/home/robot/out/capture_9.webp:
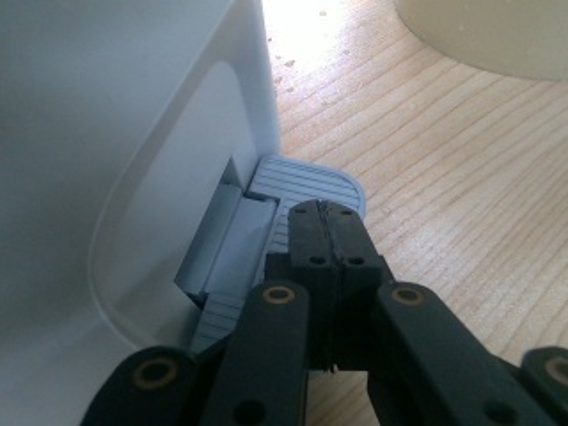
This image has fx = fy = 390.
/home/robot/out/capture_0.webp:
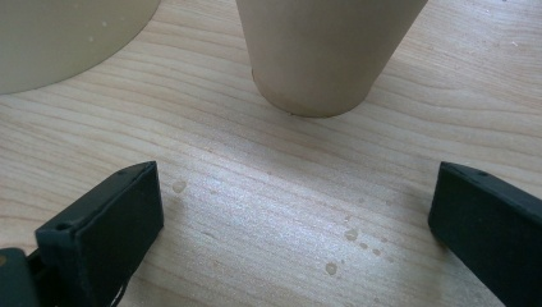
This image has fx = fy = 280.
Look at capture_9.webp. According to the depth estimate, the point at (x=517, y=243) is twelve centimetres from the camera.
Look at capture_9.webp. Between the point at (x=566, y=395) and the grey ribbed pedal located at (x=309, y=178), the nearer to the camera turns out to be the point at (x=566, y=395).
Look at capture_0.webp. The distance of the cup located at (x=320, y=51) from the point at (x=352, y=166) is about five centimetres.
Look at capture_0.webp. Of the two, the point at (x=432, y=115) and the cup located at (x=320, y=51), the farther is the point at (x=432, y=115).
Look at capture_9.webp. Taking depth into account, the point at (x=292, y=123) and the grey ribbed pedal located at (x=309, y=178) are five centimetres apart.
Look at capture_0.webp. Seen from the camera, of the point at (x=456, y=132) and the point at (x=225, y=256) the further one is the point at (x=456, y=132).
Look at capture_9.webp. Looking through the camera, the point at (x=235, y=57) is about nine centimetres away.
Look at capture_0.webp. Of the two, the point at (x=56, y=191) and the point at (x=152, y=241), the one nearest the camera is the point at (x=152, y=241).
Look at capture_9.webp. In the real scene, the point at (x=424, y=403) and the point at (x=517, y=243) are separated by nine centimetres, point to point.
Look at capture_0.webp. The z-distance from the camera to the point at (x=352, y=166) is eleven centimetres.
